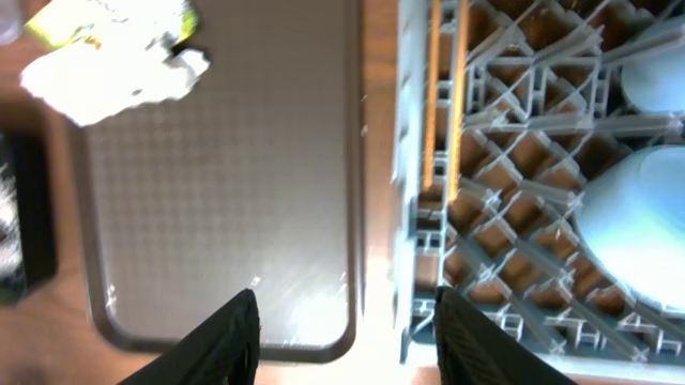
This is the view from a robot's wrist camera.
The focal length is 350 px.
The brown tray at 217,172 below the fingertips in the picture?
no
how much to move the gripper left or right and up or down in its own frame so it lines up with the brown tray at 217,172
left 125 millimetres, then down 58 millimetres
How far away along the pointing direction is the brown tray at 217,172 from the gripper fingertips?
around 256 millimetres
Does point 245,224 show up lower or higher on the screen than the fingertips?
higher
